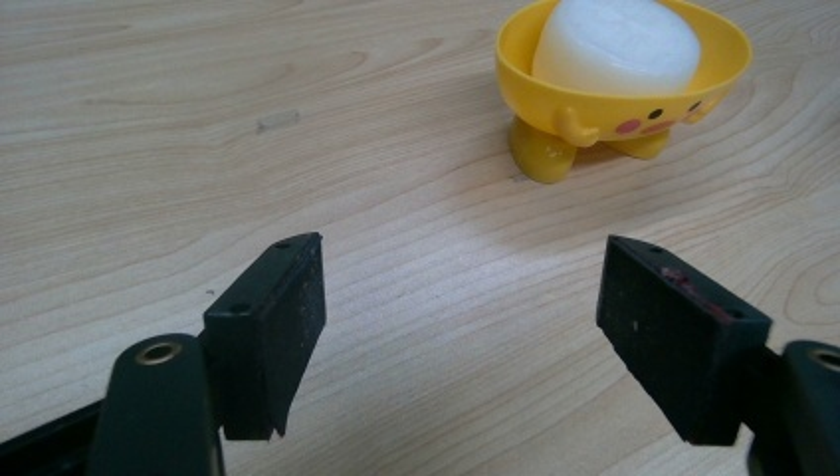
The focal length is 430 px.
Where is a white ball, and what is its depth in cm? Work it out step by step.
Location: (619, 44)
Edge pixels: (537, 47), (698, 47)
Size in pixels = 698 - 537 = 161 px
Actual size ≈ 6.4 cm
Distance from the camera = focal length * actual size / size in pixels = 430 * 6.4 / 161 = 17.1 cm
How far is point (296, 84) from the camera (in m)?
0.227
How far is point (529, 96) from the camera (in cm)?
17.0
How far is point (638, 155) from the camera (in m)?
0.225
